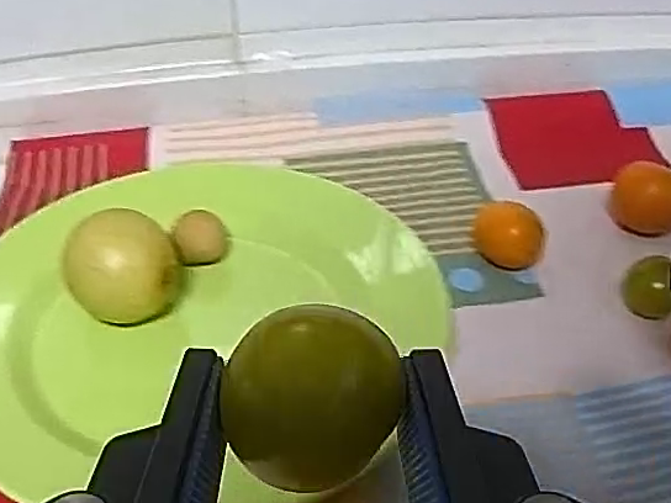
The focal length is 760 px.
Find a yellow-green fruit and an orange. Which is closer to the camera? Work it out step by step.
Yellow-green fruit: at (316, 388), depth ~ 10.5 cm
Orange: at (644, 200), depth ~ 35.6 cm
Compare the depths: 10.5 < 35.6
Answer: yellow-green fruit
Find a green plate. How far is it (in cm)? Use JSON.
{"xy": [35, 384], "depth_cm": 29.1}
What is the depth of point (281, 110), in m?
0.465
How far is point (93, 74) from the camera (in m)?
0.453
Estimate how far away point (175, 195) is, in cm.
38.9
